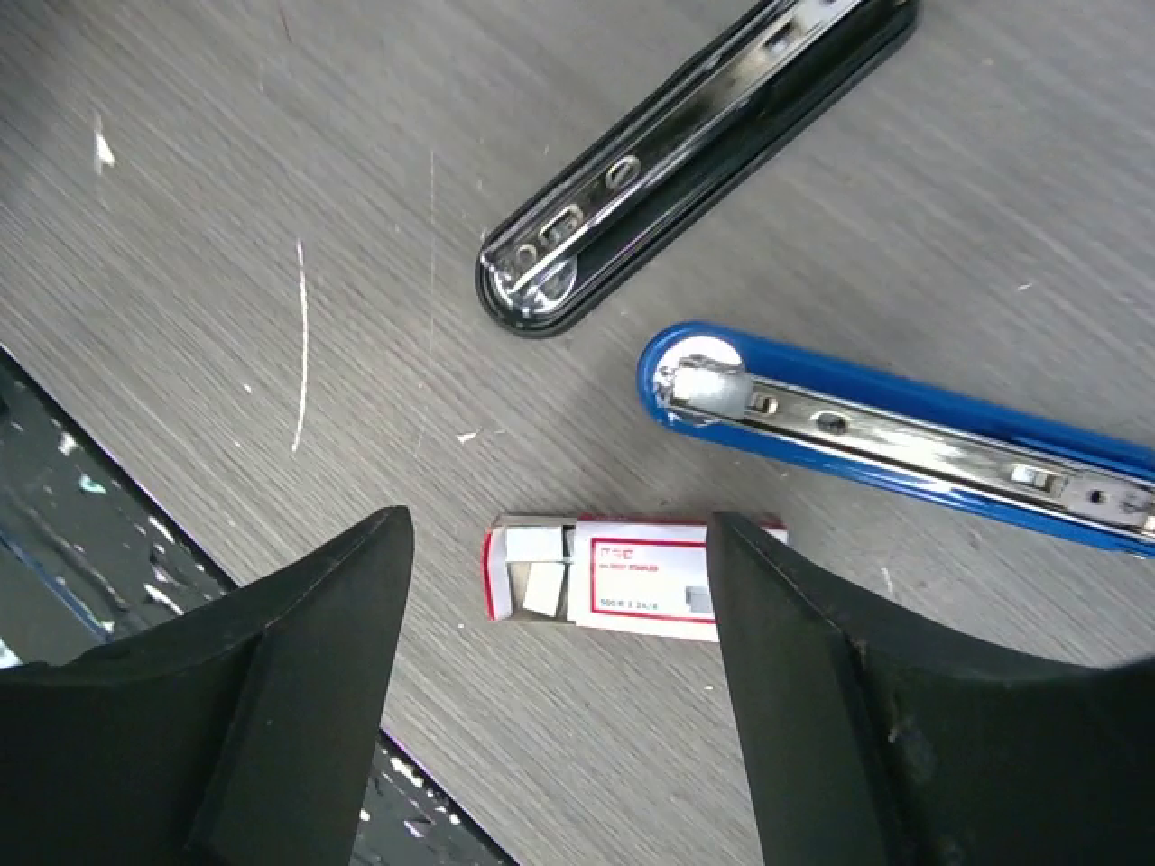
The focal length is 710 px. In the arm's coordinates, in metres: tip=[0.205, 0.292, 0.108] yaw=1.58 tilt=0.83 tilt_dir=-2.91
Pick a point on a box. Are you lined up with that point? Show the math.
Box: at (591, 572)
Going straight down, the gripper lands at: (628, 472)
Error right in the picture ≈ -0.011 m
Error up in the picture ≈ -0.033 m
Picture right, in the arm's axes = (cos(yaw), sin(yaw)) = (cos(1.58), sin(1.58)) = (-0.009, 1.000)
Picture up, in the arm's axes = (-sin(yaw), cos(yaw)) = (-1.000, -0.009)
Move = error right × picture right + error up × picture up = -0.011 × (-0.009, 1.000) + (-0.033) × (-1.000, -0.009) = (0.033, -0.011) m
Target = tip + move = (0.205, 0.292) + (0.033, -0.011) = (0.238, 0.281) m
Length of the move = √(0.033² + (-0.011)²) = 0.035 m
Lined up (within 0.02 m)? 0.035 ≥ 0.02, so no
